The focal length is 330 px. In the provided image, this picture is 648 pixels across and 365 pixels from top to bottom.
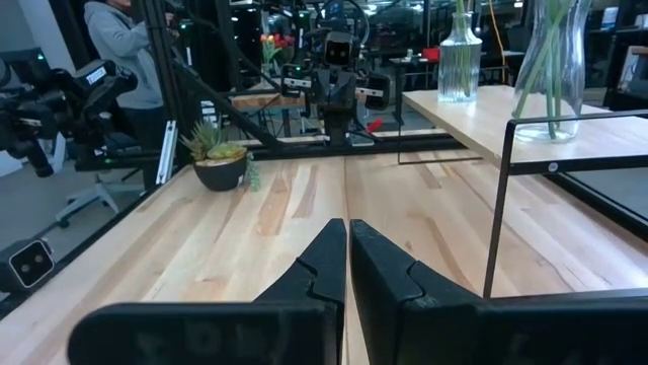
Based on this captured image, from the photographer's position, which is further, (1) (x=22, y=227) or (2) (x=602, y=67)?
(2) (x=602, y=67)

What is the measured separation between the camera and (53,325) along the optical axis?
0.331 m

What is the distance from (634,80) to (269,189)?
3771mm

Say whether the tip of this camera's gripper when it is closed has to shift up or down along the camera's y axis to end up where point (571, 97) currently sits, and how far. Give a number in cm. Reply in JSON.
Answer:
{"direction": "up", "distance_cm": 9.3}

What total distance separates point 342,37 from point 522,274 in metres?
0.433

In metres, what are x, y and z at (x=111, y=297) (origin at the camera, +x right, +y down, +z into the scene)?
(-0.235, 0.132, 0.364)

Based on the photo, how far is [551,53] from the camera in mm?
288

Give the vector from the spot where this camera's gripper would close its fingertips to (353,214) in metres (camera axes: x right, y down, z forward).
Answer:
(0.037, 0.034, 0.391)

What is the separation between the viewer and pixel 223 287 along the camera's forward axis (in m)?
0.367

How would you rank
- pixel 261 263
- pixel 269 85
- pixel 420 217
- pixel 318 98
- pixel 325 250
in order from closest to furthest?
pixel 325 250, pixel 261 263, pixel 420 217, pixel 318 98, pixel 269 85

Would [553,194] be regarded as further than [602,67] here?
No

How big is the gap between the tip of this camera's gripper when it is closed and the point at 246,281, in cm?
29.8

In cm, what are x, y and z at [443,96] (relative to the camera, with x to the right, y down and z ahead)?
(19.4, -13.2, 52.3)

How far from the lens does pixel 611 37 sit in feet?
10.847

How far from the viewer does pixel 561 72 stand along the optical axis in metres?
0.291

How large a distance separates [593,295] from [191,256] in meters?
0.449

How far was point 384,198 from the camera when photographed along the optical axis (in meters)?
0.543

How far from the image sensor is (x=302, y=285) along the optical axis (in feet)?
0.209

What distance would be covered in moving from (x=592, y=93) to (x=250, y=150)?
436.2 cm

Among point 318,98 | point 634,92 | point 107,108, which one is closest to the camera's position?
point 318,98

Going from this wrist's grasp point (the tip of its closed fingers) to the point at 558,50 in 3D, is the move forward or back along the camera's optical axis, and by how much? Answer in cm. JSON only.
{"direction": "forward", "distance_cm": 17.7}

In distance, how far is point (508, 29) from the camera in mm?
3923

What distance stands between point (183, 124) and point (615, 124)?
0.737 meters

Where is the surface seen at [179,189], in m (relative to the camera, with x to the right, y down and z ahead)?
(-0.277, 0.019, 0.637)

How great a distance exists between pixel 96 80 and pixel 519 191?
3.071 ft

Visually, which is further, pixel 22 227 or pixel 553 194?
pixel 22 227

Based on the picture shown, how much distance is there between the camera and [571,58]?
11.32 inches
